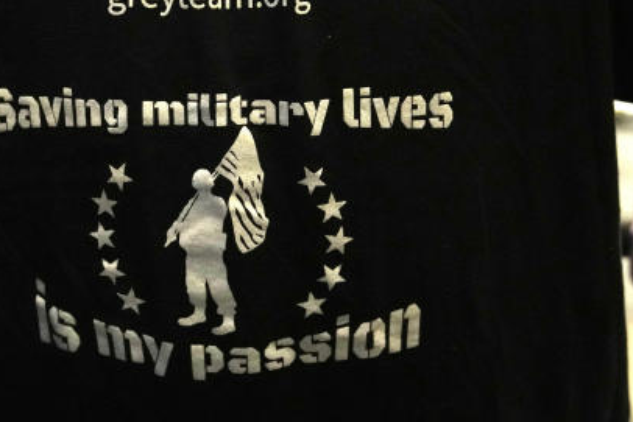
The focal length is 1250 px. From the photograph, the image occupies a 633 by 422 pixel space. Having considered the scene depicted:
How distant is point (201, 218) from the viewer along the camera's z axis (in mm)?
591

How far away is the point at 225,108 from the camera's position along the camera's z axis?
1.92 ft

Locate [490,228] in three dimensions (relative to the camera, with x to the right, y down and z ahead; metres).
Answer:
(0.09, 0.01, 0.61)

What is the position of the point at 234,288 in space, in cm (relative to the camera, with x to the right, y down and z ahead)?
(-4, 4, 60)

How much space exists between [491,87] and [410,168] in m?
0.05

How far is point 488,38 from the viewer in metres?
0.59

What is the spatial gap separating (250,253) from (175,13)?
118 mm

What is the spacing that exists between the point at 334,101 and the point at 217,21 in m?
0.07

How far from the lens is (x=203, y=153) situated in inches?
23.3

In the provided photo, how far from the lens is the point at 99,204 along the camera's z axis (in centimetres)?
61

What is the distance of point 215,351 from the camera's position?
23.9 inches

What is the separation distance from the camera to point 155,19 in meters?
0.59

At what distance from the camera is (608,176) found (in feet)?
2.08

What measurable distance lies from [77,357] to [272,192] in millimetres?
134

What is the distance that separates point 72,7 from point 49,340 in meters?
0.17

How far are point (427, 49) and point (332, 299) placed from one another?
5.0 inches

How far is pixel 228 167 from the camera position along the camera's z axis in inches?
23.2

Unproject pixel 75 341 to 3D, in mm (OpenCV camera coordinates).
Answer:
(-120, 65, 628)
